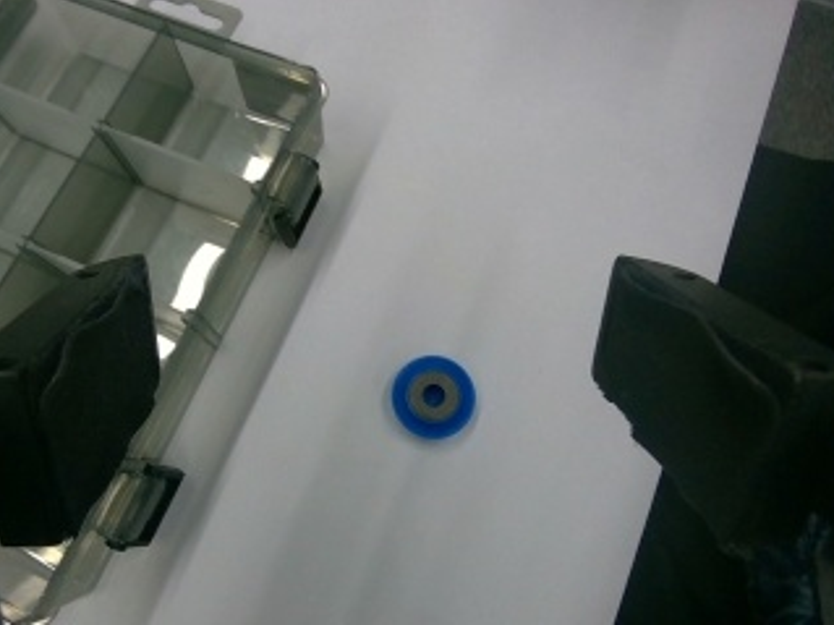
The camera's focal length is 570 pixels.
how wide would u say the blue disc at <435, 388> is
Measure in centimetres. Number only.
2.8
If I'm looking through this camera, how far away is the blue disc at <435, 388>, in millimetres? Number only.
203
